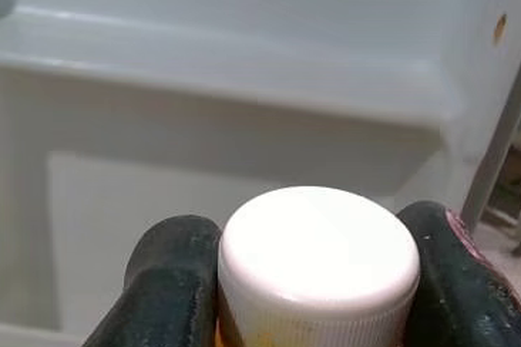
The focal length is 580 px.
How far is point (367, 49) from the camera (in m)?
0.349
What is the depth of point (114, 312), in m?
0.068
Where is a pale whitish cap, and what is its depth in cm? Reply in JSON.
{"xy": [319, 265], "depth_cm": 7.4}
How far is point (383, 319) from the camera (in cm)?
7.3
